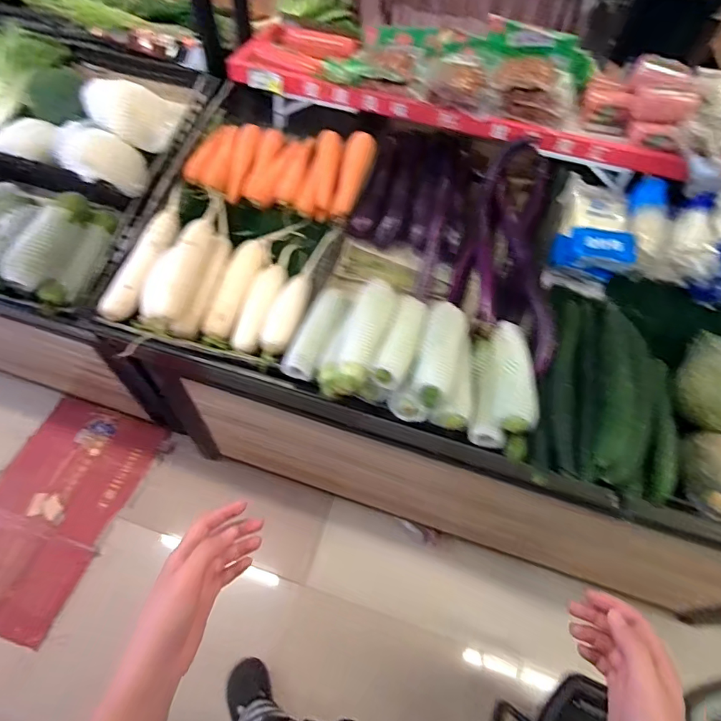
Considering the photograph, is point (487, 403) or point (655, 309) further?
point (655, 309)

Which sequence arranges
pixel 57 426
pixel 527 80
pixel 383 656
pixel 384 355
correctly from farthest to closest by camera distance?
pixel 57 426
pixel 383 656
pixel 527 80
pixel 384 355

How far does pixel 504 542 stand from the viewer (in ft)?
4.494

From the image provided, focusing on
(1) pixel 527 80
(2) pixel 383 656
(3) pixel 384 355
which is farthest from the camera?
(2) pixel 383 656

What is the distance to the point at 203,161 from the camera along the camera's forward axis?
1.016m

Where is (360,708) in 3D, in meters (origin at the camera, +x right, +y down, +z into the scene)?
(0.002, 0.923, 1.260)

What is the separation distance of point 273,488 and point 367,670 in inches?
22.36

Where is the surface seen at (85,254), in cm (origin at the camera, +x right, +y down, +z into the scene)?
(-57.8, -22.5, 94.6)

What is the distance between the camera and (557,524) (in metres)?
1.310

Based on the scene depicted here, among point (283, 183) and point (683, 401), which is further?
point (283, 183)

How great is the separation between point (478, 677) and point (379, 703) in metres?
0.275

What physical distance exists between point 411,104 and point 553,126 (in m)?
0.305

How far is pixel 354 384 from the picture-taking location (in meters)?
0.724

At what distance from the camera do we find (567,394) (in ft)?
2.368

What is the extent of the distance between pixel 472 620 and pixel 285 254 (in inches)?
46.00

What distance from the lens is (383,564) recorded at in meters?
1.419

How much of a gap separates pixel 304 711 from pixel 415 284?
119.2 centimetres

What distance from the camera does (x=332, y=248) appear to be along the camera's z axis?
0.948 m

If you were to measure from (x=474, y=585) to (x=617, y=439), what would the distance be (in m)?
0.935

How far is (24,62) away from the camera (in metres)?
1.087

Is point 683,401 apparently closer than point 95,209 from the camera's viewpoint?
Yes

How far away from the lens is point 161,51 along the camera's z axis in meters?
1.223

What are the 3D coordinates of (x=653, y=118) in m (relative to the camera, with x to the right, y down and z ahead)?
(0.582, -0.482, 0.870)
